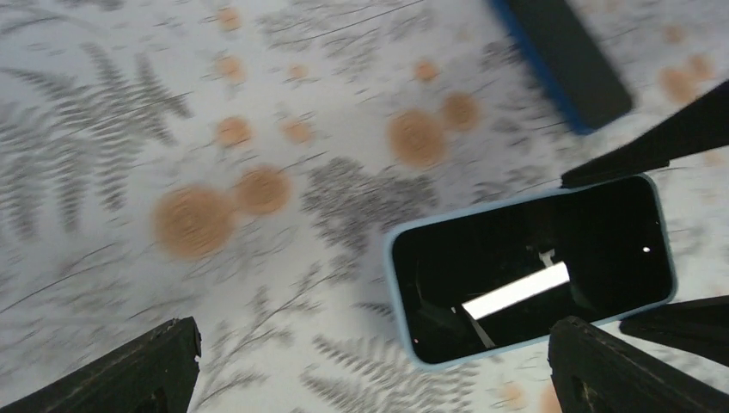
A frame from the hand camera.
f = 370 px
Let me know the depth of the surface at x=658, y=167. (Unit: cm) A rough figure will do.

15 cm

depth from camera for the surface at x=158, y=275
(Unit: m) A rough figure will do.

0.19 m

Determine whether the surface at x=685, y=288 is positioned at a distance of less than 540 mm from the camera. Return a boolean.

true

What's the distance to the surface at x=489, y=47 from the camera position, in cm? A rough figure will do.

28 cm

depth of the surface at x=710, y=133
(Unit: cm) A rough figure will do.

14 cm

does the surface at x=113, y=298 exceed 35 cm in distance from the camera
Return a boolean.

false

